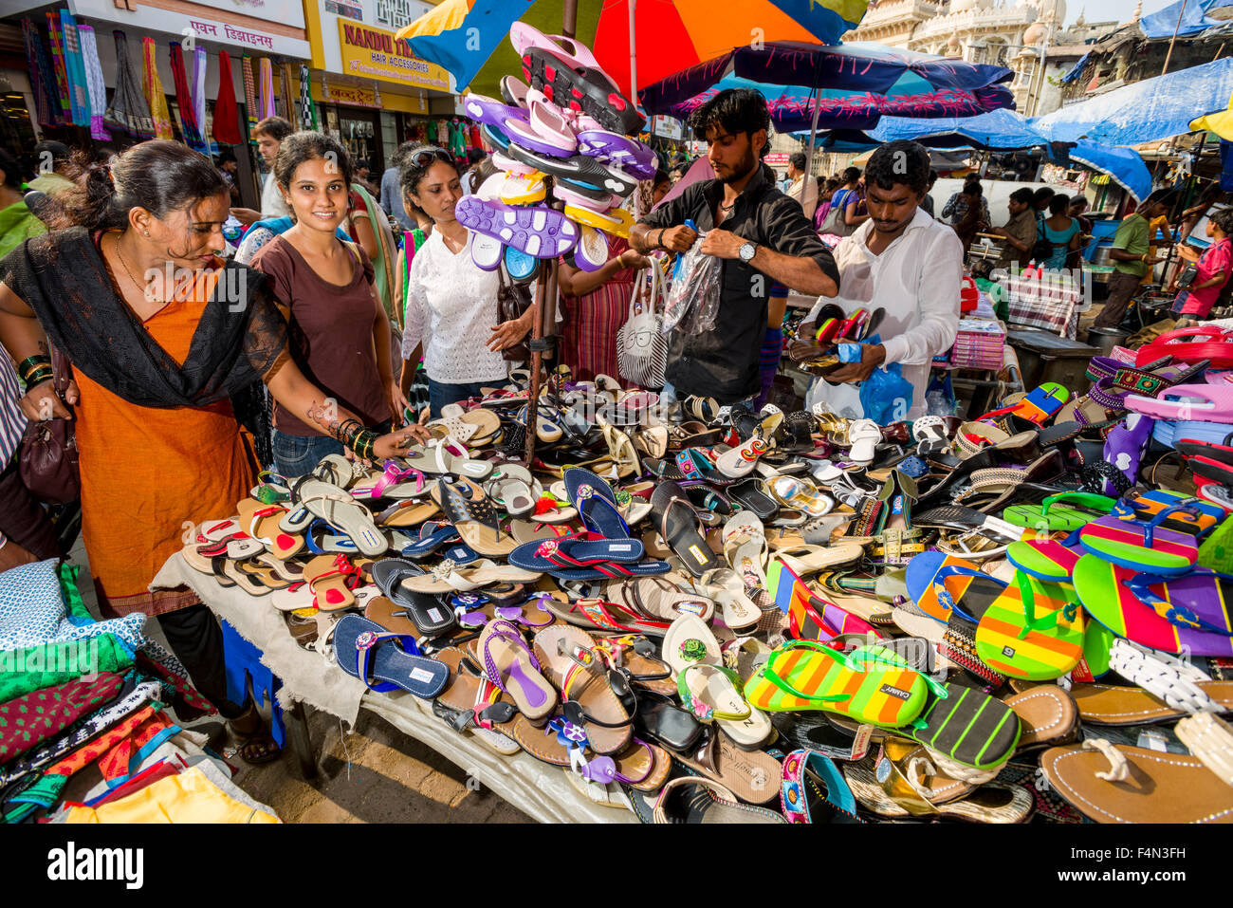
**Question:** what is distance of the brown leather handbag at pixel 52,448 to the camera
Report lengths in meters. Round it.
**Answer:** 1.38 meters

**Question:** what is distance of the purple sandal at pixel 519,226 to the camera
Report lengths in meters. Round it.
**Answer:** 1.30 meters

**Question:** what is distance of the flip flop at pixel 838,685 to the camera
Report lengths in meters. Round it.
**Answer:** 0.93 meters

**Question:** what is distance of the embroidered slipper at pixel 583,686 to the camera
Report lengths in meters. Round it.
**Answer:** 1.01 meters

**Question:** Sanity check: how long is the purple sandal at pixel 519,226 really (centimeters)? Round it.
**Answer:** 24 centimeters

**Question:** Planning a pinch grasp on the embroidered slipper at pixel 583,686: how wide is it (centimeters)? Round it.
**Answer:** 8 centimeters

